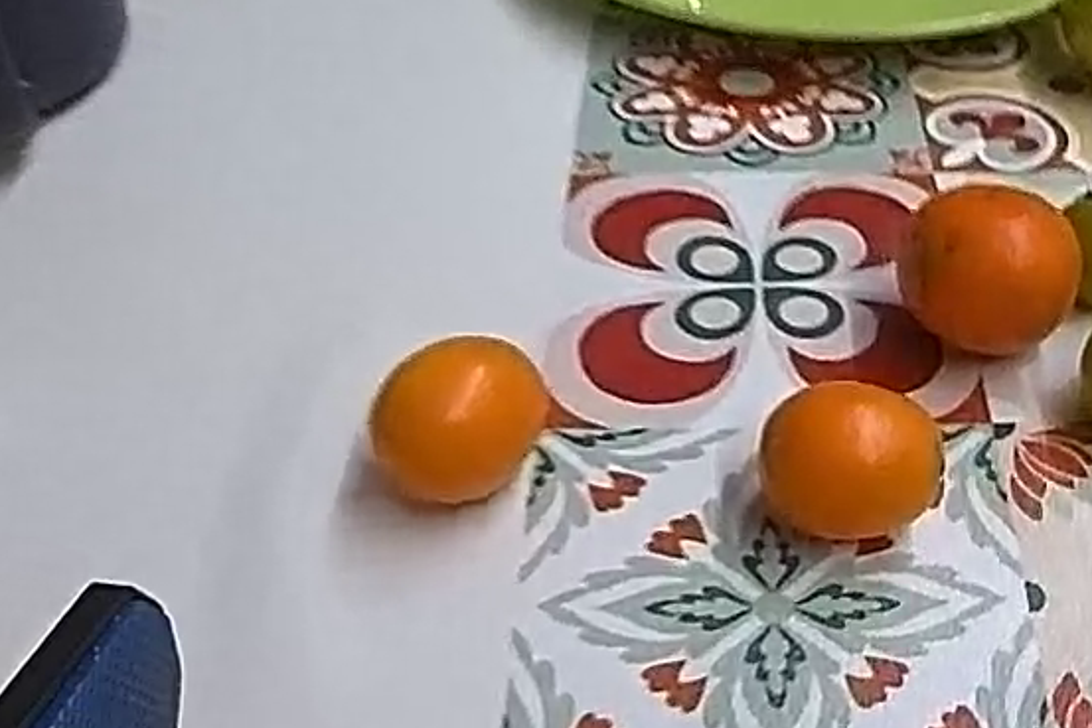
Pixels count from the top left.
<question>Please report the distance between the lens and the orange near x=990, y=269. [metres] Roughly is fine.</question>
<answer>approx. 0.25 m</answer>
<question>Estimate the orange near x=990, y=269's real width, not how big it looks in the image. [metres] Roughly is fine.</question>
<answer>approx. 0.04 m</answer>
